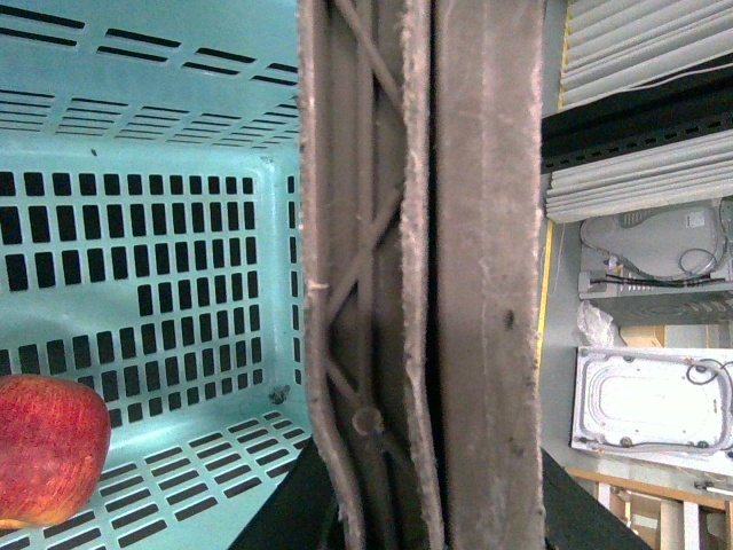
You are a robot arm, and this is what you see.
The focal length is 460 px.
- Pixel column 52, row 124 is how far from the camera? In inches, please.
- Roughly 8.8 in.
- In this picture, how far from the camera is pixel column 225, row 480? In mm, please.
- Roughly 286 mm.
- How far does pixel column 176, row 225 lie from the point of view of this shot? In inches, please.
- Roughly 12.0 in.
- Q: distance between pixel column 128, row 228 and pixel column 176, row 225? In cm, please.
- Roughly 3.0 cm.
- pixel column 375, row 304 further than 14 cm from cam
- No.
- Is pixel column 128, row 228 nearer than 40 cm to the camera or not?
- Yes.
